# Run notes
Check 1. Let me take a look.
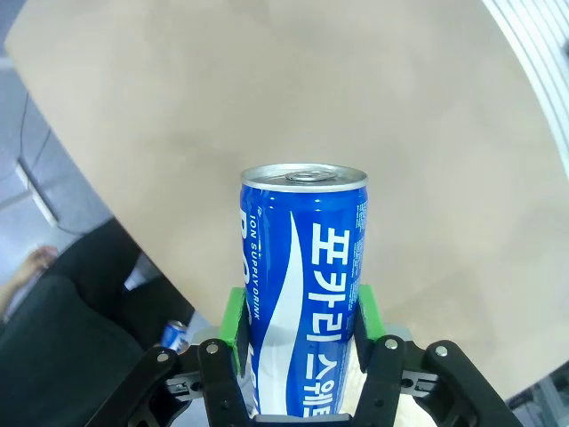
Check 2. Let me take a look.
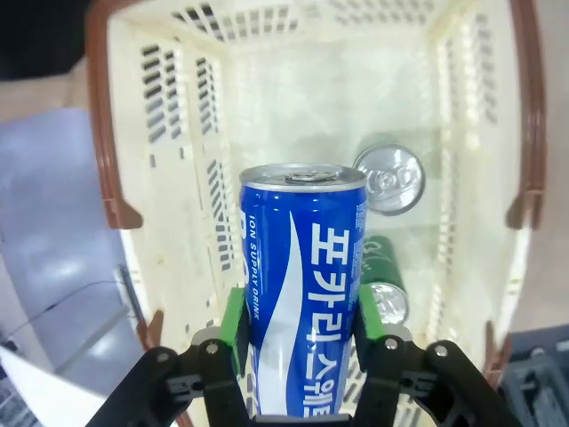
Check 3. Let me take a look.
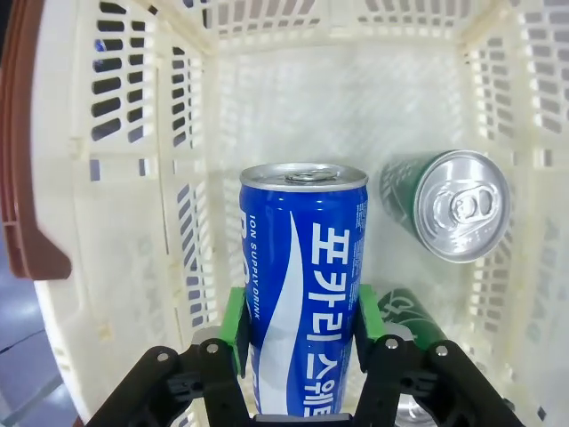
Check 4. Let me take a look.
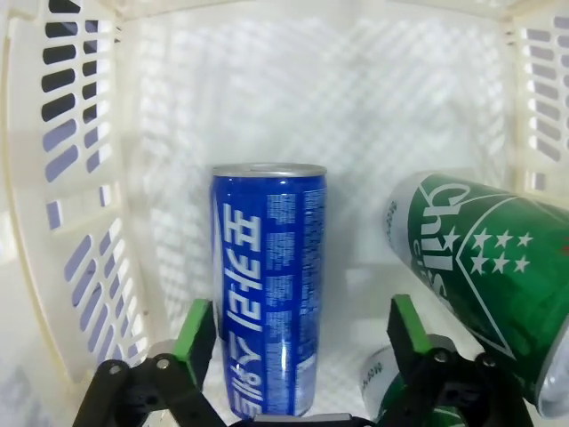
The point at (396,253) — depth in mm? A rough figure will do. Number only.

162

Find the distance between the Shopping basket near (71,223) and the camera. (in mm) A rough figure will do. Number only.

111

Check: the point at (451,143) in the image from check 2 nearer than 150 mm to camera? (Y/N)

N.

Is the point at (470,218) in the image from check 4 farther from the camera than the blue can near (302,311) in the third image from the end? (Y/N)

N.

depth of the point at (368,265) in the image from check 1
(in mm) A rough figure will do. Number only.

426

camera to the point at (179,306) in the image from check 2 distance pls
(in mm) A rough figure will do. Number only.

251

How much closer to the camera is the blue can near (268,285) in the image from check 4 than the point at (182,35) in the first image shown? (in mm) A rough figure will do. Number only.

226

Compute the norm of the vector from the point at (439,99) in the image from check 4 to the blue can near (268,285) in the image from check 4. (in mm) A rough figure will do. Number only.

135

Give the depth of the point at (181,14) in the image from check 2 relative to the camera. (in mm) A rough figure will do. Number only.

185

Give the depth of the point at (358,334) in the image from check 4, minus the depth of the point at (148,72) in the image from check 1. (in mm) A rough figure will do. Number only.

-179

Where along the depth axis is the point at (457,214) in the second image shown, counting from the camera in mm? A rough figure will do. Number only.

262

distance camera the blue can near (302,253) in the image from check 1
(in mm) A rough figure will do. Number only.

108

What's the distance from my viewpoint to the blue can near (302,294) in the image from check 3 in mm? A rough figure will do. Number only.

114

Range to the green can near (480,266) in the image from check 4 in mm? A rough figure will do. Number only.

80

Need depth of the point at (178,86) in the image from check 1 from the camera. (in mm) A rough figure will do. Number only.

371

